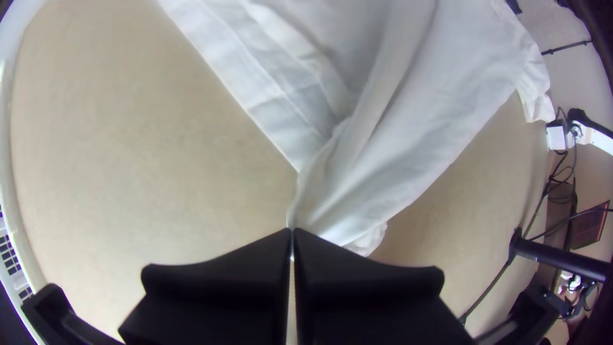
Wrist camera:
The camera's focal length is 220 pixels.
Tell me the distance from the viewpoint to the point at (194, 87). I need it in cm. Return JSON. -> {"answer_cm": 13.4}
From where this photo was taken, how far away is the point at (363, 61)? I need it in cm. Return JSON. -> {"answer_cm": 15.1}
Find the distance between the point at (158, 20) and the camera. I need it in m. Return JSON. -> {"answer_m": 0.125}
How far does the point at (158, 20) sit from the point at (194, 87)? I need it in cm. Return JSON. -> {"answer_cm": 8.3}
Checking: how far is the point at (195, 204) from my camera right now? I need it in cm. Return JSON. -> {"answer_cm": 13.8}
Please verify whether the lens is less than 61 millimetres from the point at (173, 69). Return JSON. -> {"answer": false}
